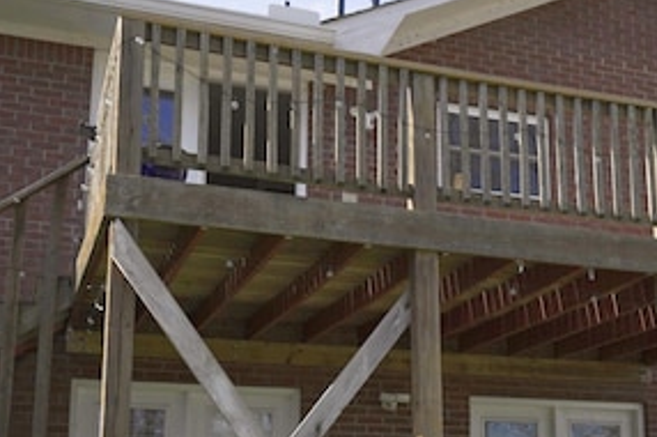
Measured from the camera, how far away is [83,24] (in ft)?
31.7

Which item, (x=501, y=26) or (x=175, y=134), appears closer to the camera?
(x=175, y=134)

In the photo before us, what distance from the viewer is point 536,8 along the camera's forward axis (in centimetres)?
1119

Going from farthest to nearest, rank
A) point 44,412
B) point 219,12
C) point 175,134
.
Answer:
point 219,12, point 44,412, point 175,134

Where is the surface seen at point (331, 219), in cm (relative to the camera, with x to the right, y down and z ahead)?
(2, 1, 664)

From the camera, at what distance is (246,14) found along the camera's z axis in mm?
9783

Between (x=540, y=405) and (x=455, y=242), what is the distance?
3.90 m

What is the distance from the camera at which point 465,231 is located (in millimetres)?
6904

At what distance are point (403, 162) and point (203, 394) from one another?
322 cm

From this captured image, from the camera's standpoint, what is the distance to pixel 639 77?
11.4 metres

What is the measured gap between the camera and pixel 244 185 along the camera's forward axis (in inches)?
404

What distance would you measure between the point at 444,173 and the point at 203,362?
1809 mm

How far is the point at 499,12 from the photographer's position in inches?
432

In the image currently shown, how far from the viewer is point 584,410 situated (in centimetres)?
1036

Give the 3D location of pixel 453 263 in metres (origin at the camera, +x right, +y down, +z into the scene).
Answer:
(0.79, 0.28, 7.56)

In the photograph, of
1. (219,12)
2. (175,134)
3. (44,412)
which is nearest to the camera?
(175,134)

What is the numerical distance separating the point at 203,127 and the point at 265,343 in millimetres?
3089

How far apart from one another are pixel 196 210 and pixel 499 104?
206cm

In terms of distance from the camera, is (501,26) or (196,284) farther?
(501,26)

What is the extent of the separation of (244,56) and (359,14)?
11.0 ft

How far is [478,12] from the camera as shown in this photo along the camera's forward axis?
1085 centimetres

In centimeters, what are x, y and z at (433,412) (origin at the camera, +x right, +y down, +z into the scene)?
(58, 108, 661)

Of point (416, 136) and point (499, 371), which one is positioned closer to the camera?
point (416, 136)
